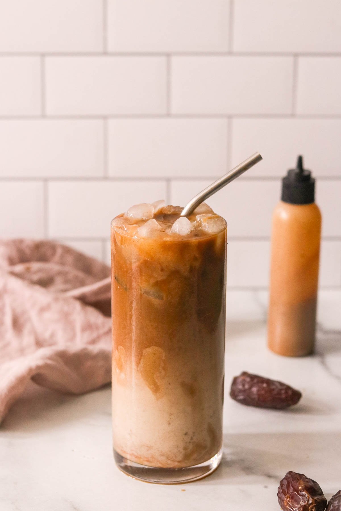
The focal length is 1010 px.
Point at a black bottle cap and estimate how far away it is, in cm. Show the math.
Pixel: (298, 185)
Edge pixels: (297, 203), (299, 155)
Size in the image = √((299 − 297)² + (203 − 155)²) = 48 px
Actual size ≈ 3.4 cm
Distance from the camera = focal length × actual size / size in the image = 1010 × 3.4 / 48 = 71.5 cm
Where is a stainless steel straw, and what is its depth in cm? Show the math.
Pixel: (221, 183)
Edge pixels: (180, 215), (259, 155)
Size in the image = √((259 − 180)² + (215 − 155)²) = 99 px
Actual size ≈ 5.7 cm
Distance from the camera = focal length × actual size / size in the image = 1010 × 5.7 / 99 = 58.2 cm
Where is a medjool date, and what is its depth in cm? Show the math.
Pixel: (262, 392)
Edge pixels: (231, 385), (299, 399)
Size in the image = √((299 − 231)² + (399 − 385)²) = 69 px
Actual size ≈ 4.6 cm
Distance from the camera = focal length × actual size / size in the image = 1010 × 4.6 / 69 = 67.3 cm
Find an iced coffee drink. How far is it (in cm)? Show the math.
Pixel: (168, 342)
Edge pixels: (168, 207), (168, 481)
Size in the image = 481 − 207 = 274 px
Actual size ≈ 15.7 cm
Distance from the camera = focal length × actual size / size in the image = 1010 × 15.7 / 274 = 57.9 cm
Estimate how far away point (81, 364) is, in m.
0.695
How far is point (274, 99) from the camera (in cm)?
85.3
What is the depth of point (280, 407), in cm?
67.2
